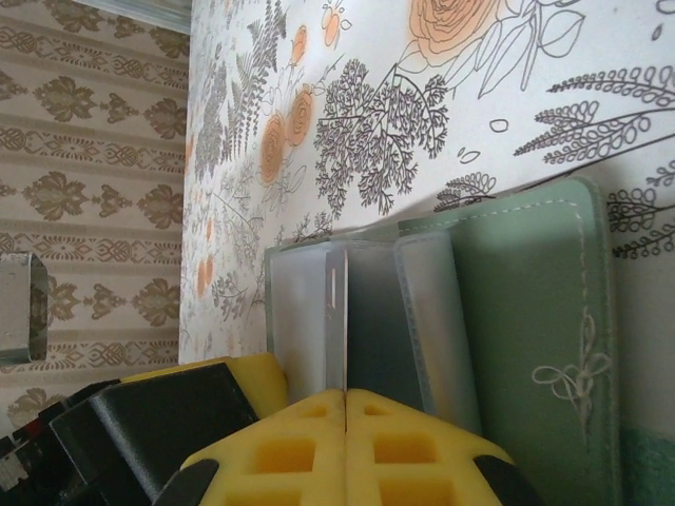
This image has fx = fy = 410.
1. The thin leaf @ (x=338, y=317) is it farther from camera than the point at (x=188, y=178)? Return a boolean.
False
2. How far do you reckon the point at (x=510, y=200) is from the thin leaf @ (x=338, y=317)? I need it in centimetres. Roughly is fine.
6cm
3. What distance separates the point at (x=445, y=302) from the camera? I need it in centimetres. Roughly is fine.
9cm
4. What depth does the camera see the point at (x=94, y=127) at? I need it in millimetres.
580mm
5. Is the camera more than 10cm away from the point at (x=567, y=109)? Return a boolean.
False
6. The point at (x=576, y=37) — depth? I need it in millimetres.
78mm
